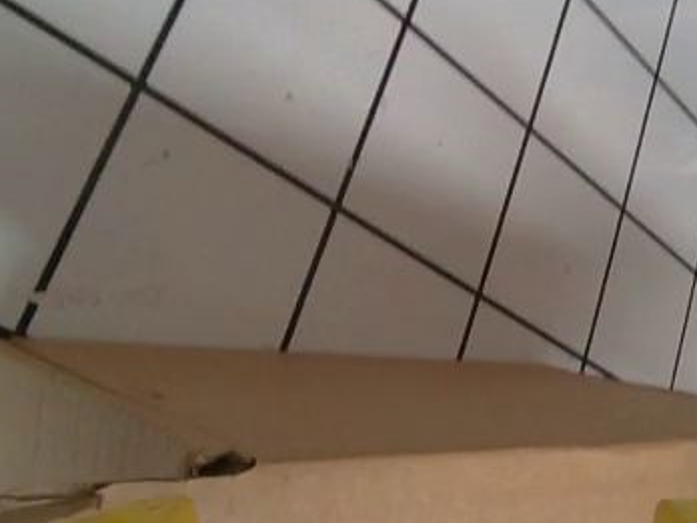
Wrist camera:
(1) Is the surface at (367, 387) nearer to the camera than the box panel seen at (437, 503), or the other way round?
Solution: box panel seen at (437, 503)
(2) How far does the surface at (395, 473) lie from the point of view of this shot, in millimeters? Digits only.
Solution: 162
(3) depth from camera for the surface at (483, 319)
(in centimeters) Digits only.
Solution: 41.0
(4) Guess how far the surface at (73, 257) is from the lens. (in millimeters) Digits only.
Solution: 284
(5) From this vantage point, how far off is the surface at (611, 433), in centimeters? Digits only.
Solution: 22.1
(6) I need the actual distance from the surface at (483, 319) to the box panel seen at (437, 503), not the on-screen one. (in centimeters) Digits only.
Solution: 24.8
